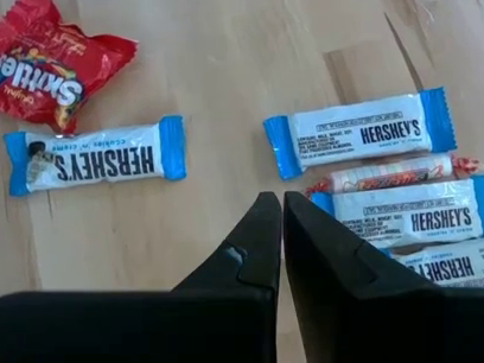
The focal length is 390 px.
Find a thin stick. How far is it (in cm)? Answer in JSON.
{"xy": [390, 174], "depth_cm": 19.2}
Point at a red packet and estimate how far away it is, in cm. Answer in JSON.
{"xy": [42, 59], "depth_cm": 20.8}
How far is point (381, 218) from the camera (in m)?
0.185
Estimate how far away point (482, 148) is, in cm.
20.4
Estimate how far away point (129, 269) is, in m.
0.195
